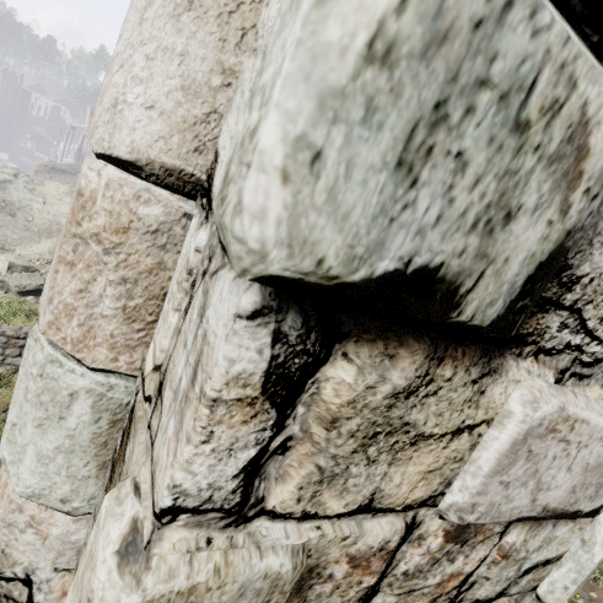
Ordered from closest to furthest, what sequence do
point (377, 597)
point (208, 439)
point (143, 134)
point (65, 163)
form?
point (208, 439), point (143, 134), point (377, 597), point (65, 163)

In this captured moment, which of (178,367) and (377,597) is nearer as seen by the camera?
(178,367)

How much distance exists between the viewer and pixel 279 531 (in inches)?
39.2

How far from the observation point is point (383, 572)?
4.30 feet

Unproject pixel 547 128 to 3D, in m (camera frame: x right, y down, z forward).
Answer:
(0.42, -0.30, 0.69)

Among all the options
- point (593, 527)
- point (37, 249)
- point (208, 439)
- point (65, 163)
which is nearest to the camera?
point (208, 439)

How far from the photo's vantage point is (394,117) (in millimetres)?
560

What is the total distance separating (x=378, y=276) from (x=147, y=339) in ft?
2.95

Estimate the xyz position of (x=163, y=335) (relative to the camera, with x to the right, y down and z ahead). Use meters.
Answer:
(-0.41, 0.10, 1.16)

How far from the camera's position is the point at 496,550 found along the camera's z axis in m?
1.62

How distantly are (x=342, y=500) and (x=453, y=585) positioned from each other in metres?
1.00

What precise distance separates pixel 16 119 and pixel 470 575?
105404mm

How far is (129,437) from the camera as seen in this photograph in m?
1.24

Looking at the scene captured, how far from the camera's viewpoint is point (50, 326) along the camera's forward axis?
4.24ft

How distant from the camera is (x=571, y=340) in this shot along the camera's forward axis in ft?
3.81

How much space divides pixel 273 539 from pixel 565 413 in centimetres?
95

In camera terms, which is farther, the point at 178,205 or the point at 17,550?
the point at 17,550

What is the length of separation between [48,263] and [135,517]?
527 inches

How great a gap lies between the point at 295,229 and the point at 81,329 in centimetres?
99

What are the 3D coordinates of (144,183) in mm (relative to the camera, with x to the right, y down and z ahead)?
(-453, -337, 1152)

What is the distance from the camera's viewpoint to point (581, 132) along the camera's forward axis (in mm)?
730

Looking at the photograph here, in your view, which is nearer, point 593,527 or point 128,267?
point 128,267

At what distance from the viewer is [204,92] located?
3.65 ft
